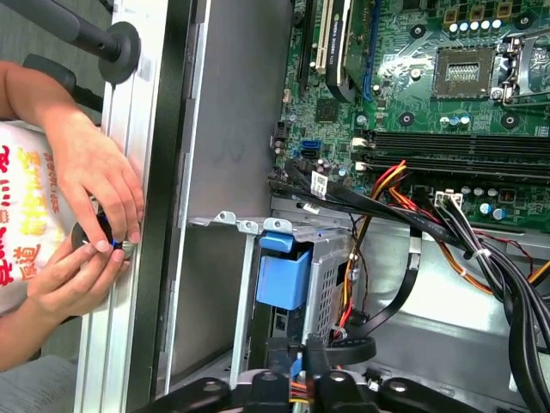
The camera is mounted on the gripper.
Say the depth of the spot at (x=159, y=337).
Approx. 20.5 cm.
What's the camera's distance to the spot at (x=303, y=395)?
Approx. 17.9 cm.
How far is the spot at (x=375, y=135) from the spot at (x=116, y=137)?
Approx. 35.3 cm.
